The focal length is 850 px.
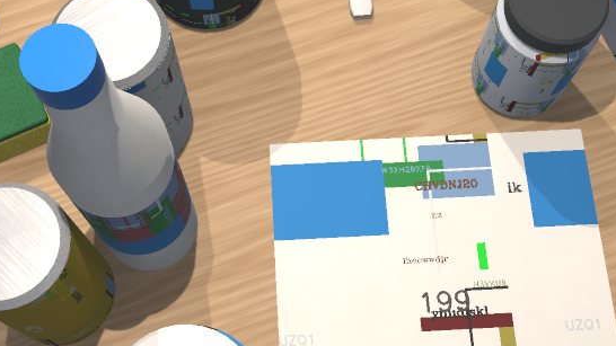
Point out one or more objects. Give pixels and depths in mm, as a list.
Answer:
- bottle (110, 151): 380 mm

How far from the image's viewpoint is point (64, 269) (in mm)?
417

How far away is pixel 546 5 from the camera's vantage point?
487 millimetres

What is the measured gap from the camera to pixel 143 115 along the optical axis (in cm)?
39.9

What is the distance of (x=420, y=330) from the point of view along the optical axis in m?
0.525

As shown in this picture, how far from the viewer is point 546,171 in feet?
1.846

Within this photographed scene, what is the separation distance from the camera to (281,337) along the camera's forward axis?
0.522m

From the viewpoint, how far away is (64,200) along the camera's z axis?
0.551m
